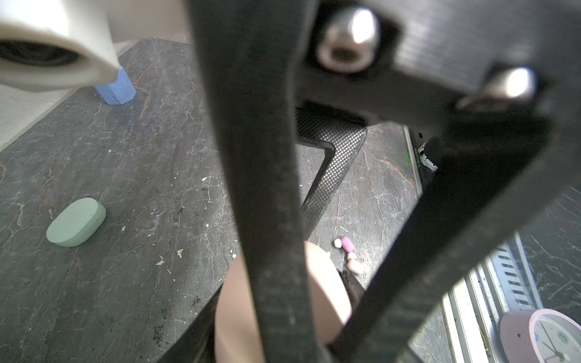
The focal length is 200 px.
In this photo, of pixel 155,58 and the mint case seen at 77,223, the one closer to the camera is the mint case seen at 77,223.
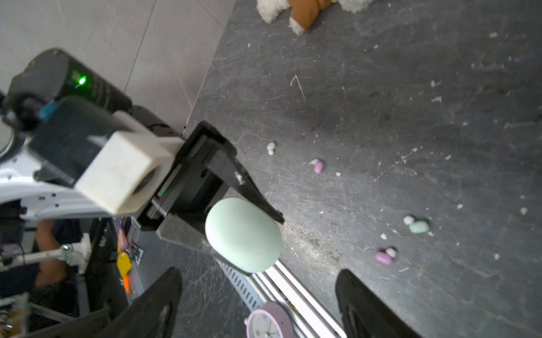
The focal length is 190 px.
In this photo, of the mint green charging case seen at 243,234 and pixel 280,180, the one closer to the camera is the mint green charging case seen at 243,234.
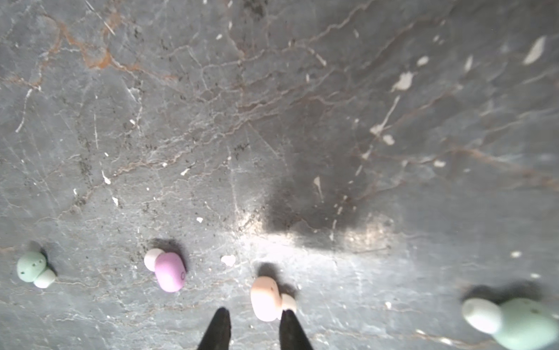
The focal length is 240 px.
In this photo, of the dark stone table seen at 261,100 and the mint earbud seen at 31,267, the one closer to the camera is the dark stone table.
